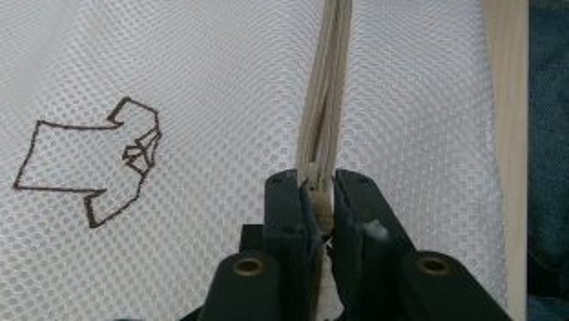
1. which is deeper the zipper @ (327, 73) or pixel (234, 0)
Pixel (234, 0) is more distant.
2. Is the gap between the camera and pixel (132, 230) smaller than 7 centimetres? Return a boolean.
false
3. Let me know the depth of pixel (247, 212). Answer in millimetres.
149 millimetres or so.
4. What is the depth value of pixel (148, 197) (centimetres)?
Its depth is about 16.5 centimetres.
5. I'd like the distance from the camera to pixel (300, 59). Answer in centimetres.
19.1 centimetres or so.
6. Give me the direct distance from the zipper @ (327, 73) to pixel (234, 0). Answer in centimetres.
It's about 7.9 centimetres.
